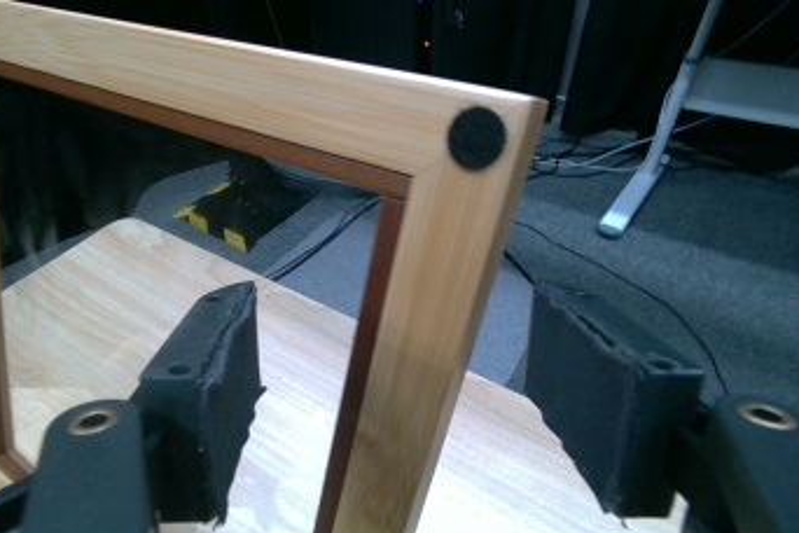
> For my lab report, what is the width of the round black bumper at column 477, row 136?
1.1 centimeters
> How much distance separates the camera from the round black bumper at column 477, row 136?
9.3 centimeters
